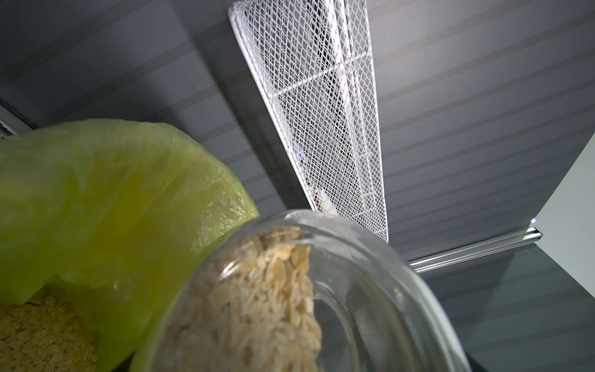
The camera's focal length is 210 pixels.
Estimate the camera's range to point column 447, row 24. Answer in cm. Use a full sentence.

Seen from the camera, point column 447, row 24 lies at a depth of 28.8 cm.

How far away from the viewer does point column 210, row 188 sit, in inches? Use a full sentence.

The z-distance from the camera to point column 210, row 188 is 8.2 in.

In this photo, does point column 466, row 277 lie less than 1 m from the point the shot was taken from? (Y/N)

Y

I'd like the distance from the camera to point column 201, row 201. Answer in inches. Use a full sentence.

Point column 201, row 201 sits 8.1 in from the camera.

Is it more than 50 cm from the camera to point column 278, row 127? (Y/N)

N

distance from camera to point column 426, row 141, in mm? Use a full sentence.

Point column 426, row 141 is at a depth of 407 mm.

